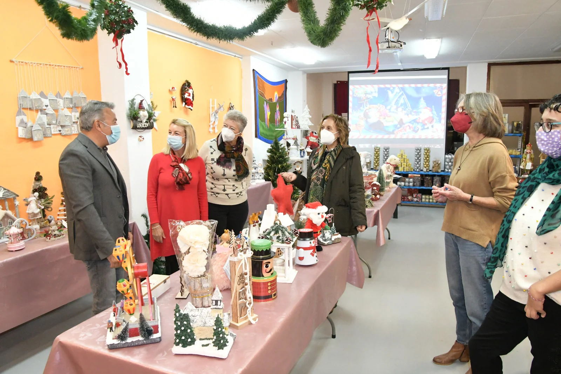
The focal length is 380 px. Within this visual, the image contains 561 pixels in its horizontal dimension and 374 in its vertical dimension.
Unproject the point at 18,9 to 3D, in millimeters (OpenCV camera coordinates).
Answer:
(-2131, -1443, 3109)

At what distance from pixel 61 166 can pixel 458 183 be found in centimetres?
205

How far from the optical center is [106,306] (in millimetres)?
2016

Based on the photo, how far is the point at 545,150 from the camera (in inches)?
54.7

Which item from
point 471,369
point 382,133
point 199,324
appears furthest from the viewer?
point 382,133

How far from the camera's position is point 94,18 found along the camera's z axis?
1.63 meters

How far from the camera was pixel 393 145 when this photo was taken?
26.2 ft

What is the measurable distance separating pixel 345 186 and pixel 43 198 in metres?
2.31

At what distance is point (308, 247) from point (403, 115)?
6.61 metres

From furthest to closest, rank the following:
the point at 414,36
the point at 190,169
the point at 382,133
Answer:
1. the point at 382,133
2. the point at 414,36
3. the point at 190,169

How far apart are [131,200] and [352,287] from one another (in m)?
2.35

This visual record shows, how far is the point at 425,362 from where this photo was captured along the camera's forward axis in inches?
94.3

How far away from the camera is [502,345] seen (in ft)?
5.13

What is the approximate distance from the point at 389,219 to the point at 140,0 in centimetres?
355

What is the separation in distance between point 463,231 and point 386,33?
2.82 metres

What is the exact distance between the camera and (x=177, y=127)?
8.60ft

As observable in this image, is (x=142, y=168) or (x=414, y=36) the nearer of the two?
(x=142, y=168)

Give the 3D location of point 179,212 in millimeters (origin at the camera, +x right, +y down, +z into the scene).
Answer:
(-697, 173, 2633)

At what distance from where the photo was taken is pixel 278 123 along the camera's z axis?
26.3 ft

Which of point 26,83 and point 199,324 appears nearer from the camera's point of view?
point 199,324

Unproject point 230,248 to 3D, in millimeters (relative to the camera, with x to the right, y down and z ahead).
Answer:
(-235, 287, 1781)

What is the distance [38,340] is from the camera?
265cm

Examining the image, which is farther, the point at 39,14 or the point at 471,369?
the point at 39,14
